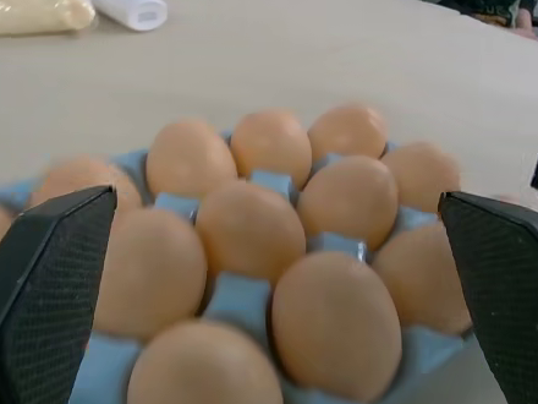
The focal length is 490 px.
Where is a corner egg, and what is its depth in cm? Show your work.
Pixel: (336, 326)
Opposite edges: (273, 304), (402, 344)
Span in pixels = sqrt((402 - 273)^2 + (344 - 304)^2) = 135 px
Physical span ≈ 4.1 cm
Distance = focal length * physical span / span in pixels = 490 * 4.1 / 135 = 14.9 cm
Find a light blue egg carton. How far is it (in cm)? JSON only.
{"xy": [114, 356], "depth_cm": 13.3}
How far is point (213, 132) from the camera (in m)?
0.21
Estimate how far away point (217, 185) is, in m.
0.19
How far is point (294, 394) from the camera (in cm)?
13.7
